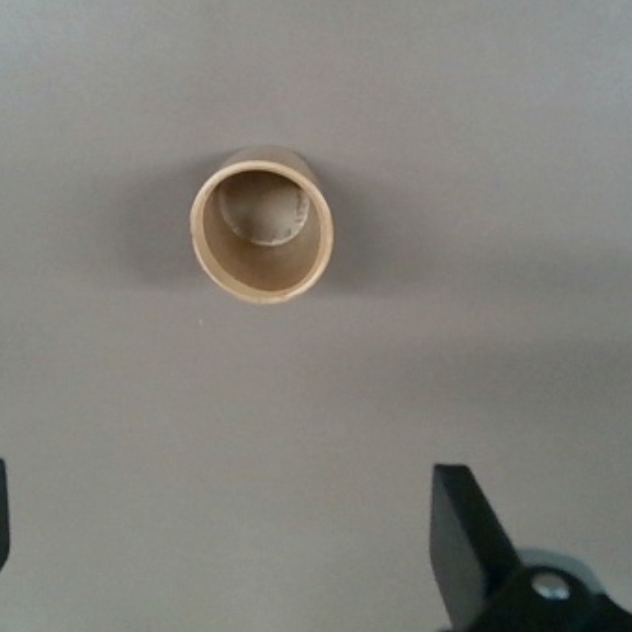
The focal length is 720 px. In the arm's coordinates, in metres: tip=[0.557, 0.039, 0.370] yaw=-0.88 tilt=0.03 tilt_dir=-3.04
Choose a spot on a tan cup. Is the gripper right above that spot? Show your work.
Tan cup: at (260, 213)
Going straight down, the gripper lands at: (264, 225)
Gap right in the image ≈ -0.003 m
Gap up in the image ≈ 0.009 m
Image right, in the arm's axes = (cos(yaw), sin(yaw)) = (cos(-0.88), sin(-0.88)) = (0.637, -0.771)
Image up, in the arm's axes = (-sin(yaw), cos(yaw)) = (0.771, 0.637)
Move = gap right * image right + gap up * image up = -0.003 * (0.637, -0.771) + 0.009 * (0.771, 0.637) = (0.005, 0.008) m
Target = tip + move = (0.557, 0.039) + (0.005, 0.008) = (0.562, 0.047) m
Length of the move = sqrt(0.005^2 + 0.008^2) = 0.009 m
Lined up (within 0.02 m)? 0.009 < 0.02, so yes
